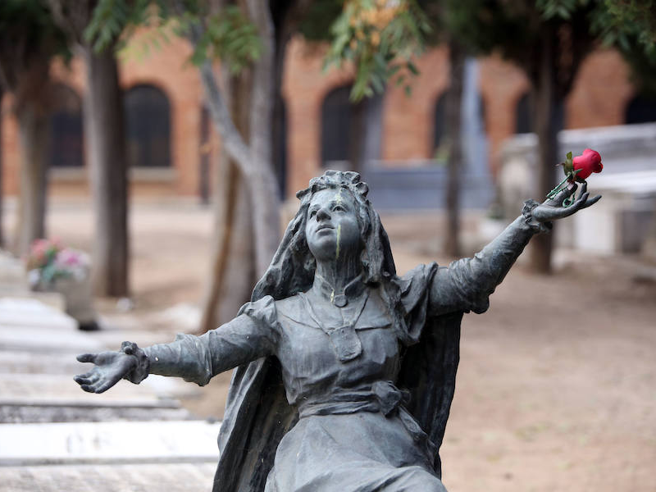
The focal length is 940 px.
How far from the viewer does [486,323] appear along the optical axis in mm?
11529

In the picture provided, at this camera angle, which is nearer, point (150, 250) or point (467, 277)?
point (467, 277)

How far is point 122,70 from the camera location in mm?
29877

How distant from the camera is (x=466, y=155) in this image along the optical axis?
25824 mm

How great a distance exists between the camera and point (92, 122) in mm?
14066

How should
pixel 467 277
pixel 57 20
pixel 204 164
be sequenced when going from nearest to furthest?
pixel 467 277 < pixel 57 20 < pixel 204 164

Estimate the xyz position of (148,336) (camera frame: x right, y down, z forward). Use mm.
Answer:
(-2109, 1067, 11083)

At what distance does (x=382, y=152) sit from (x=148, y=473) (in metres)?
26.8

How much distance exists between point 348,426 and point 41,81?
1478 cm

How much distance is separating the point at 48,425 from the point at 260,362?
2.48 metres

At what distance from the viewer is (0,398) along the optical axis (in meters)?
6.00

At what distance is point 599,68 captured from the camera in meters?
30.6

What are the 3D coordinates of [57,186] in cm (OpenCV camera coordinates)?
(-888, -195, 3099)

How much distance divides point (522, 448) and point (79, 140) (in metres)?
26.7

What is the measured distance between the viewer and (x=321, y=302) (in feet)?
11.9

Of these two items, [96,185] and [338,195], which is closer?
[338,195]

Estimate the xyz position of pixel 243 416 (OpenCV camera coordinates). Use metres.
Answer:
(-0.33, 0.67, 3.70)

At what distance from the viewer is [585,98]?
30764mm

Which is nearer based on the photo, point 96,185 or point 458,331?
point 458,331

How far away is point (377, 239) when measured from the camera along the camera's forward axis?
364 centimetres

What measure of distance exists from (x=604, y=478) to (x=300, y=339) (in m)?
3.70

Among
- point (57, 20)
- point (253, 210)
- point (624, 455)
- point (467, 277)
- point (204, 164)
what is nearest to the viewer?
point (467, 277)

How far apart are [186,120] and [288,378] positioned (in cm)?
2798
